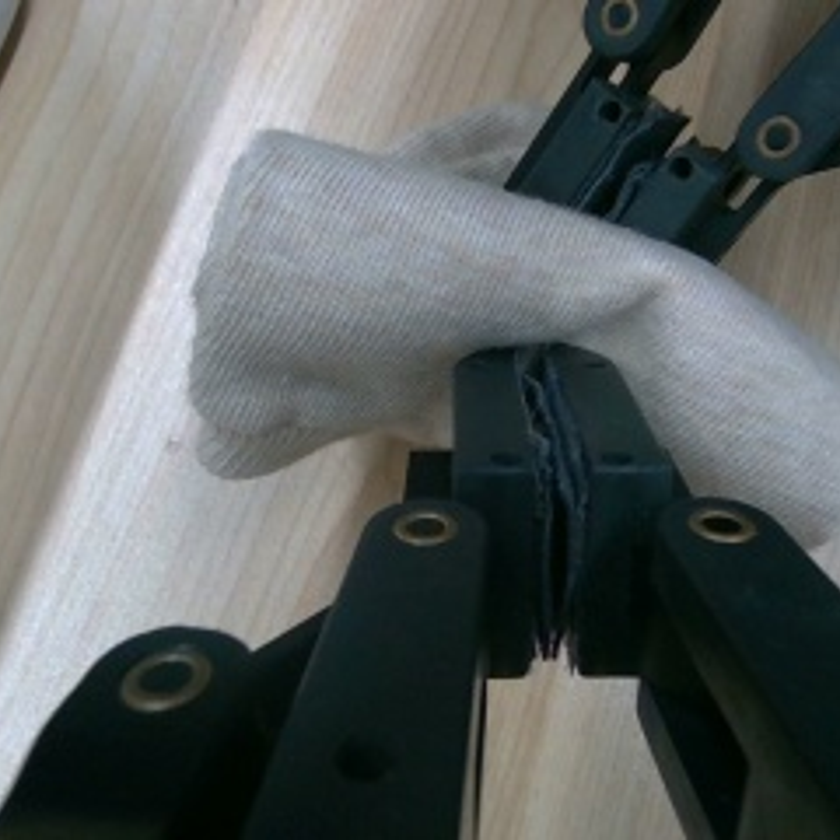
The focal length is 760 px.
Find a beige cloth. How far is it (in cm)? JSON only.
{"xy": [386, 271], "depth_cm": 8.4}
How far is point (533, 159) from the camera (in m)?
0.10
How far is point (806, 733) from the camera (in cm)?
4.8
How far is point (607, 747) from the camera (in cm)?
12.5
